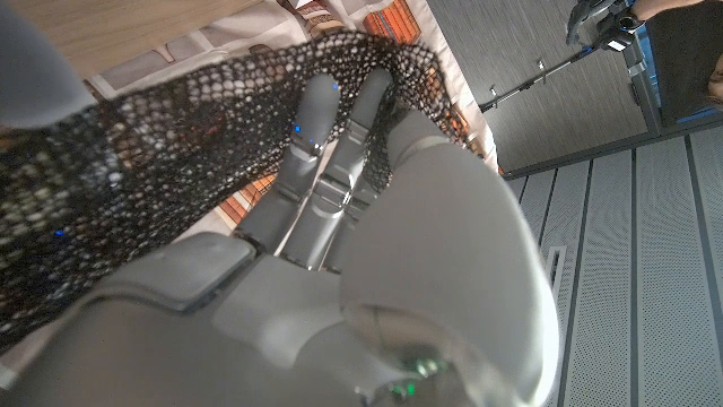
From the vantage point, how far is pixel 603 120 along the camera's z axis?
146.9 cm

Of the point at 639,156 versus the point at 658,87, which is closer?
the point at 658,87

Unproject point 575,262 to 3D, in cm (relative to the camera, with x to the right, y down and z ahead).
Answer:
(105.3, 23.5, 126.3)

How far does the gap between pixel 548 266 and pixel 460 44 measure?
1337mm

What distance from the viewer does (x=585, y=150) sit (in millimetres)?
1614

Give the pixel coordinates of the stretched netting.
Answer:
(137,148)

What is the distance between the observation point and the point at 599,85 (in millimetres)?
1379

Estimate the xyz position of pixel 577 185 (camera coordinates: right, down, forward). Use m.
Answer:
(1.316, -0.151, 1.561)

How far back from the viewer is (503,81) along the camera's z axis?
5.286 ft

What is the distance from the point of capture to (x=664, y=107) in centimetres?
131.4

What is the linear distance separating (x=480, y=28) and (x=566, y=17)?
41.3cm

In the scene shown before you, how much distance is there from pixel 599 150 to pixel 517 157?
44.5 centimetres

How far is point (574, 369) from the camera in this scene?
0.994 m

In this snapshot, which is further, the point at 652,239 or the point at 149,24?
the point at 652,239

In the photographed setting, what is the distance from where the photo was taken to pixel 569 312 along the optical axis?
113.4 centimetres

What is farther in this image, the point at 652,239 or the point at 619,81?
the point at 619,81

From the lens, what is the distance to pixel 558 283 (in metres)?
1.248

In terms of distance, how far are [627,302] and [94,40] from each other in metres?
1.696
